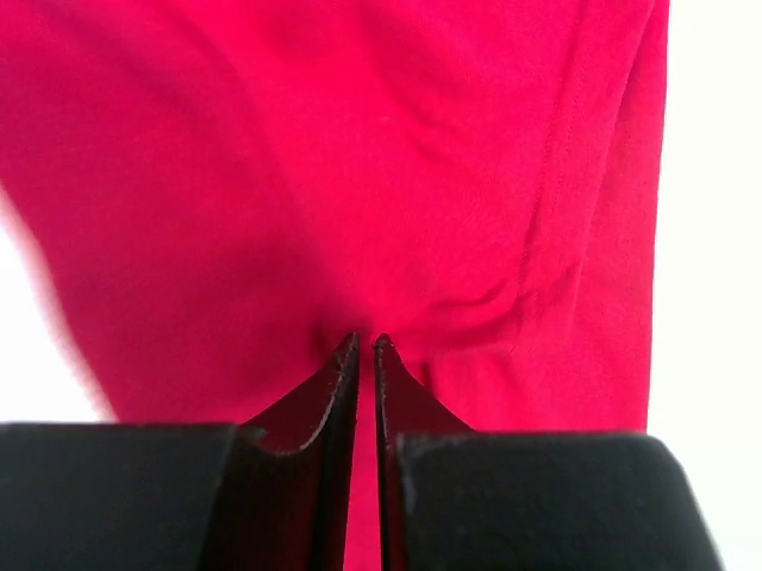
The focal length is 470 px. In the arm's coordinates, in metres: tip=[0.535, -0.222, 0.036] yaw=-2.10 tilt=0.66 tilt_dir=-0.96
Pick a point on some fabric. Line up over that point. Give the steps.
Fabric: at (247, 181)
Going straight down, the gripper lands at: (355, 355)
Error right in the picture ≈ -0.032 m
Error up in the picture ≈ 0.057 m
Picture right, in the arm's axes = (cos(yaw), sin(yaw)) = (cos(-2.10), sin(-2.10)) = (-0.505, -0.863)
Picture up, in the arm's axes = (-sin(yaw), cos(yaw)) = (0.863, -0.505)
Move = error right × picture right + error up × picture up = -0.032 × (-0.505, -0.863) + 0.057 × (0.863, -0.505) = (0.065, -0.001) m
Target = tip + move = (0.535, -0.222) + (0.065, -0.001) = (0.600, -0.223) m
Distance to move = √(0.065² + (-0.001)²) = 0.065 m
Lined up before moving (within 0.02 m)? 0.065 ≥ 0.02, so no
